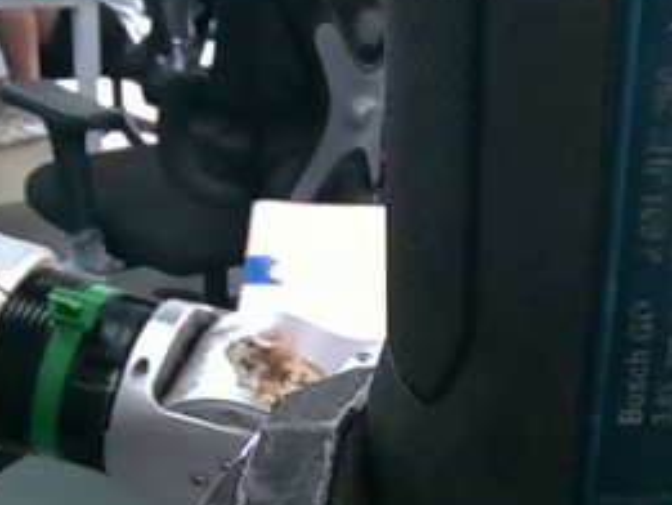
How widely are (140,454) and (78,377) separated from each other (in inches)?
1.10

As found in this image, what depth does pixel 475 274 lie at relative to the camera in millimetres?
63

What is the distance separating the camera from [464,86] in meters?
0.06

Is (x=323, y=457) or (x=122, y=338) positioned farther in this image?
(x=122, y=338)

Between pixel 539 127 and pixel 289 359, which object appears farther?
pixel 289 359

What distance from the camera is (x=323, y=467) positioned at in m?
0.07

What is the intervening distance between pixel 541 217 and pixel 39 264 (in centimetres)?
28.8

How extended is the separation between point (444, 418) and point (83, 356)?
248mm

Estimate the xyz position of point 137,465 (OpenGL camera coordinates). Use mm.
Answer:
(-55, -61, -301)

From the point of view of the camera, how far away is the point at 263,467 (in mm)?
72

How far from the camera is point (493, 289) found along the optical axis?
6.2 cm

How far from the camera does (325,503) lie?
67 mm

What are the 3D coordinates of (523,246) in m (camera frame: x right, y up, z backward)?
(0.011, 0.000, -0.061)

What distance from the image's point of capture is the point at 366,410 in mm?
81

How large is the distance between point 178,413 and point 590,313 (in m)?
0.24

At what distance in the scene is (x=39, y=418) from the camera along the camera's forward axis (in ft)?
1.00

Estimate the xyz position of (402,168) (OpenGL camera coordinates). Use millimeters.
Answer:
(4, 5, -66)

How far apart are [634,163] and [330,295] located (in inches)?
20.55

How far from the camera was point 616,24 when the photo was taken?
55mm
